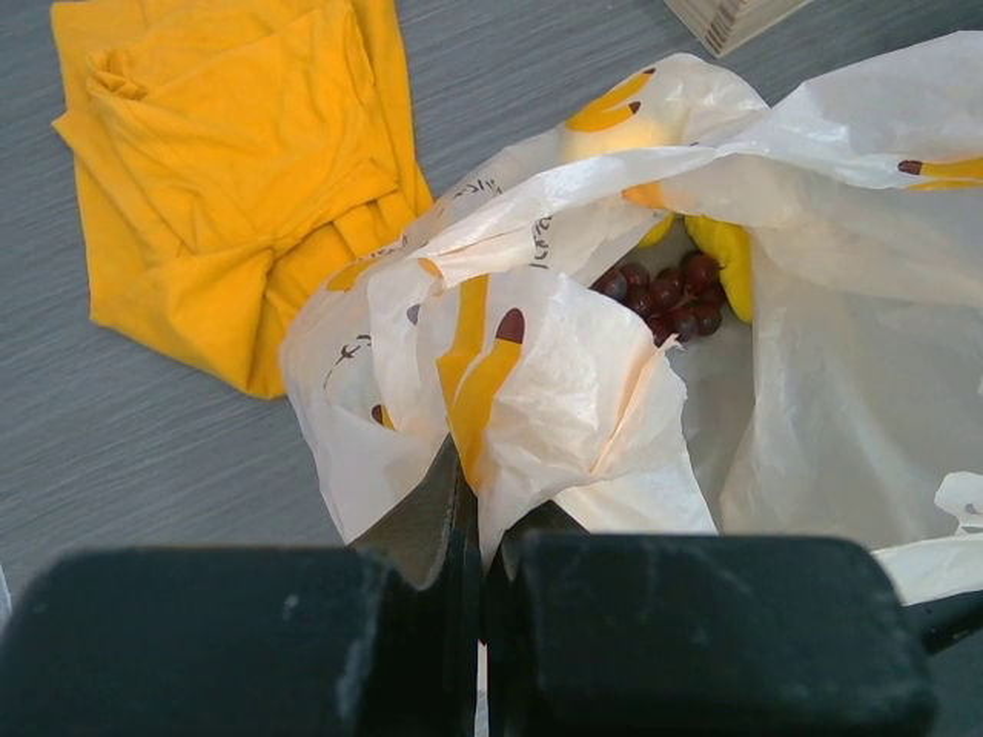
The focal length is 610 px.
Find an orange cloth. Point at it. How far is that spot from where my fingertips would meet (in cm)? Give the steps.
Where the fingertips would meet: pixel (479, 445), depth: about 14.9 cm
Orange cloth: pixel (237, 131), depth: about 41.1 cm
Ahead = object depth - fingertip depth = 41.1 - 14.9 = 26.2 cm
Right of the fingertips: about -17.2 cm
Down from the fingertips: about -18.4 cm
Total distance = sqrt(ahead^2 + right^2 + down^2) = sqrt(26.2^2 + (-17.2)^2 + (-18.4)^2) = 36.3 cm
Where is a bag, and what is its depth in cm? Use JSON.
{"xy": [896, 372], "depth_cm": 27.3}
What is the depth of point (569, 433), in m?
0.098
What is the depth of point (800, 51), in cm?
43.9
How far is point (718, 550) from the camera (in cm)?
3.4
